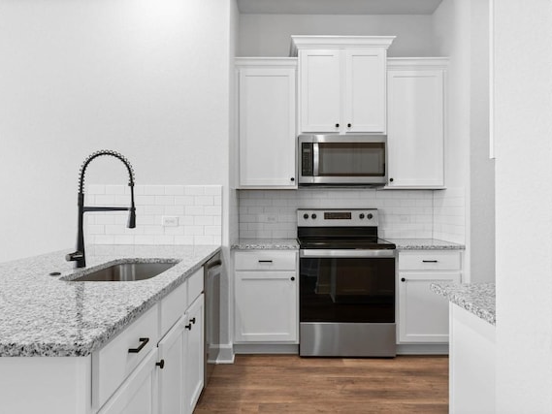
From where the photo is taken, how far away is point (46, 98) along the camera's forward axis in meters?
3.05

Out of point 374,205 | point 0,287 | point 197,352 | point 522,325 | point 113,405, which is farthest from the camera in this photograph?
point 374,205

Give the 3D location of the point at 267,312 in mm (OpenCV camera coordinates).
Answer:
(-68, 829, 3195)

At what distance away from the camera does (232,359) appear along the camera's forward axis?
3.11 meters

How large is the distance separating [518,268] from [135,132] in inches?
108

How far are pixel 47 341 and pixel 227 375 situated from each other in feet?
7.06

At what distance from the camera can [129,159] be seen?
3.04 meters

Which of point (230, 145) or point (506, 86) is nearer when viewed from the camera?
point (506, 86)

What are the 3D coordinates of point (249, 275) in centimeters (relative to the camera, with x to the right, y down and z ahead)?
(-20, 54, 318)

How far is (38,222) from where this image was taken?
3084 mm

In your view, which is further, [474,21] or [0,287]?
[474,21]

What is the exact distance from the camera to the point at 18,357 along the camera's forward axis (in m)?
0.90

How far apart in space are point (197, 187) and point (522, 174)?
7.95 ft

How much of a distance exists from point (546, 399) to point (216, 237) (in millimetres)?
2452

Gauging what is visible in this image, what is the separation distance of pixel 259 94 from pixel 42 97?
166cm

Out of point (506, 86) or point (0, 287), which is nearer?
point (506, 86)

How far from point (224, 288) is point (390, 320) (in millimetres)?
1310

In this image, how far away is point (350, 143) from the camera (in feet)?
11.0

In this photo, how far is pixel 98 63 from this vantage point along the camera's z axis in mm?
3035

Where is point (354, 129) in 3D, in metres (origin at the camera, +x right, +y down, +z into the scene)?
(0.65, -0.65, 3.39)

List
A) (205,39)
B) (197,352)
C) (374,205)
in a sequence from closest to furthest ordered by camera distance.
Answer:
(197,352)
(205,39)
(374,205)

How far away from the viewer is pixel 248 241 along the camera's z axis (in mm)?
3469

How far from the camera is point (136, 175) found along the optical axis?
9.98 feet
